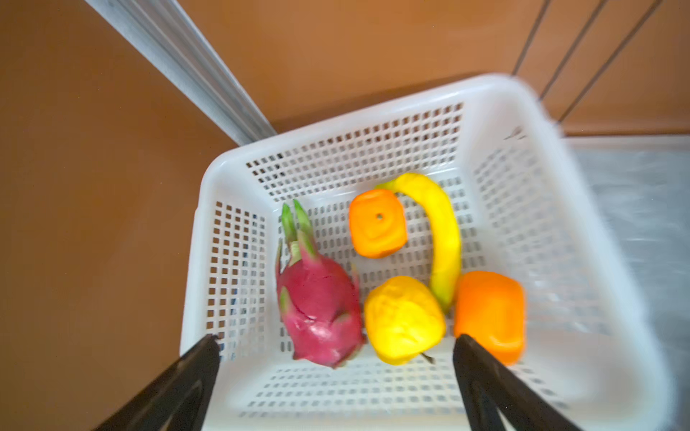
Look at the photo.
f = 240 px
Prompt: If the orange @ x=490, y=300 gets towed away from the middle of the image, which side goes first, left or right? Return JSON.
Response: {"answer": "right"}

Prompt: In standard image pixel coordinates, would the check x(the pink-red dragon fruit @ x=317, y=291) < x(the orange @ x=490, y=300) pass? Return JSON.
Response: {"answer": "yes"}

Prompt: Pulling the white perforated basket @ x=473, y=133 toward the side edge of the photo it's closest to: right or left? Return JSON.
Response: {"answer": "right"}

